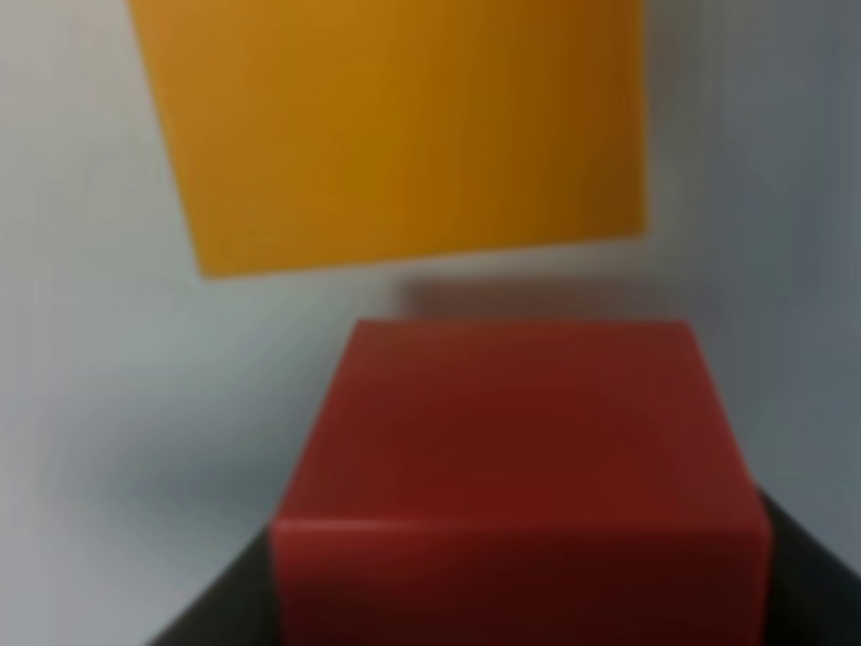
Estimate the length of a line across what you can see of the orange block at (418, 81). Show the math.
Real size ≈ 4.1 cm
Endpoints: (152, 84), (642, 80)
Size in the image = √((642 - 152)² + (84 - 80)²) = 490 px
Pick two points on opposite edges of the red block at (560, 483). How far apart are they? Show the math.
Real size ≈ 4.4 cm
Endpoints: (292, 483), (752, 483)
Size in the image = 752 - 292 = 460 px
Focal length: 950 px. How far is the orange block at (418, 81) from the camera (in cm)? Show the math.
Depth = focal length × real size / size in the image = 950 × 4.1 / 490 = 7.9 cm
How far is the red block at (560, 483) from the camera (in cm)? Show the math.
Depth = focal length × real size / size in the image = 950 × 4.4 / 460 = 9.1 cm
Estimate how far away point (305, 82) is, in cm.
8.1
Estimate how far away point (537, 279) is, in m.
0.133
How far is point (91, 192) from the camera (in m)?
0.124
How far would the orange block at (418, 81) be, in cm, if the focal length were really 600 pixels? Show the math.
Depth = focal length × real size / size in the image = 600 × 4.1 / 490 = 5.0 cm
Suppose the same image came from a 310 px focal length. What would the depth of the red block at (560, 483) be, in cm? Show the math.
Depth = focal length × real size / size in the image = 310 × 4.4 / 460 = 3.0 cm
